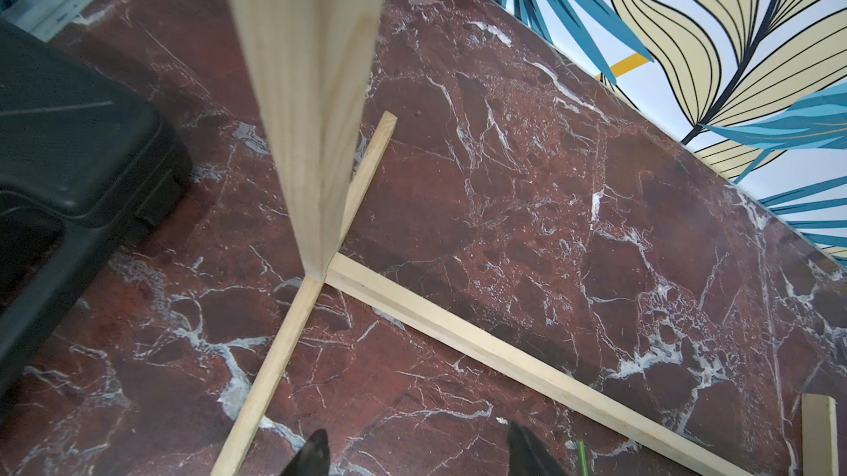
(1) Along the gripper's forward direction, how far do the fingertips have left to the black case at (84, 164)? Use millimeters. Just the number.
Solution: 101
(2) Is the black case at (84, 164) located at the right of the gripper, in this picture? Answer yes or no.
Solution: no
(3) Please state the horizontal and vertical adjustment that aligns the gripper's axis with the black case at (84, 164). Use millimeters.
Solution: left: 171; up: 58
